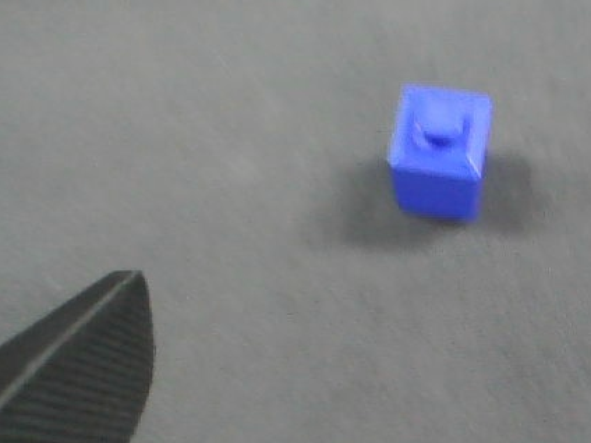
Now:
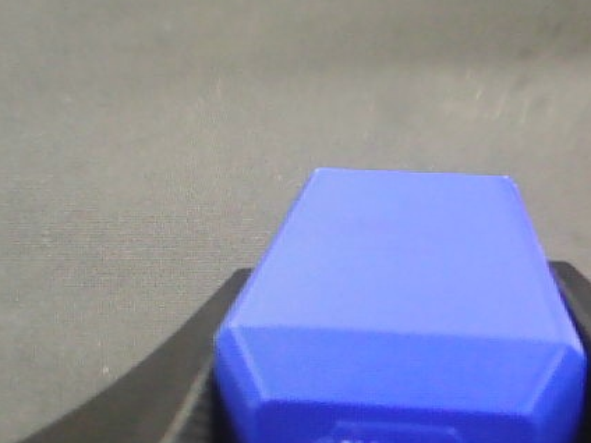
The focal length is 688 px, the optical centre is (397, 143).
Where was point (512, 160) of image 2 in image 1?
[476, 15]
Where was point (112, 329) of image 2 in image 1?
[56, 241]
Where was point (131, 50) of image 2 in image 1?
out of view
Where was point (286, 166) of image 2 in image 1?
[227, 46]
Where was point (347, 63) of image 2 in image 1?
out of view
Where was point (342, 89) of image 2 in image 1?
out of view
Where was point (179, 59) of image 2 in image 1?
out of view
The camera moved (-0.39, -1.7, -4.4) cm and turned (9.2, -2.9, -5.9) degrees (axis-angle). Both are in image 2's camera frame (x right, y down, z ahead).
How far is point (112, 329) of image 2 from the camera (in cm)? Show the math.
Same point in image 1: (56, 241)
Lens distortion: small
Corrected for the turn = (56, 241) rotated by (-9.2, 2.9, 5.9) degrees = (74, 319)
Shift in x = 74 - 112 = -38 px
Pixels from centre = 74 - 397 = -323 px
Depth = (focal length × move right - pixels from centre × move ahead) / shift = (688 × (-0.39) - (-323) × (-4.4)) / (-38) = (-268.32 - 1421.2) / (-38) = -1689.52 / (-38) = 44.5 cm
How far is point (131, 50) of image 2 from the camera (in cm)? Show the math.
Same point in image 1: out of view, so can't triangulate
Depth by eye ≈ 60.3 cm
